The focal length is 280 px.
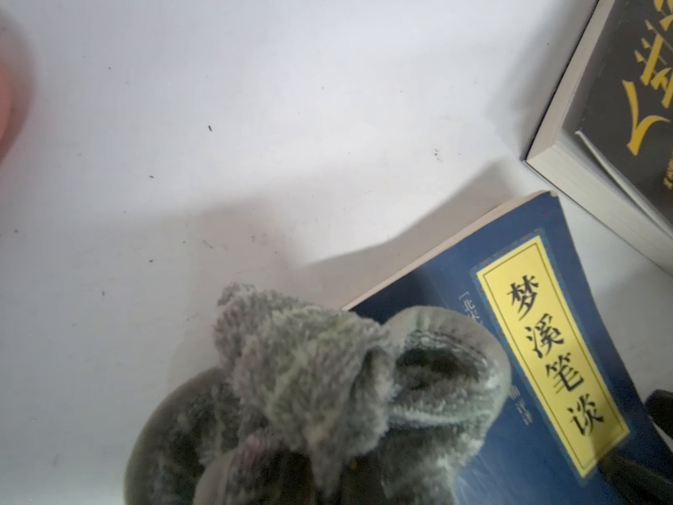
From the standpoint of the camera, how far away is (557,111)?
0.461 ft

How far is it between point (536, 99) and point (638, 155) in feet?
0.16

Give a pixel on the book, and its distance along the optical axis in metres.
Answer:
(531, 349), 0.124 metres

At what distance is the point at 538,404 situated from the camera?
124 mm

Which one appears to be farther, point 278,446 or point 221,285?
point 221,285

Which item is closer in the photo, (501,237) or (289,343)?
(289,343)

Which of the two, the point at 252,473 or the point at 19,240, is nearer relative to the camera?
the point at 252,473

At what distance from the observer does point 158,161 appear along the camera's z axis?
0.358 feet

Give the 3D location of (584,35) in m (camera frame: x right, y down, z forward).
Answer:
(0.136, -0.112, 0.161)

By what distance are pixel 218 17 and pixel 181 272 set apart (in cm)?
10.6

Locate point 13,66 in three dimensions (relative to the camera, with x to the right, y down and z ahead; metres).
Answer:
(-0.126, -0.068, 0.102)

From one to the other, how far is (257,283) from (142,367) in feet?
0.17

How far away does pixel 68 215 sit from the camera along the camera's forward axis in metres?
0.10

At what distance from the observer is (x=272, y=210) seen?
0.12m

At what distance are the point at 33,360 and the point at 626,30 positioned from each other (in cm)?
28.2

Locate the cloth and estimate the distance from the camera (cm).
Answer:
(335, 384), 6.8 cm

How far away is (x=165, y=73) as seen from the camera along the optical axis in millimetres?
114

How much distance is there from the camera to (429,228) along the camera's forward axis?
0.13 metres

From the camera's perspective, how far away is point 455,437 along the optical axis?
0.269 ft
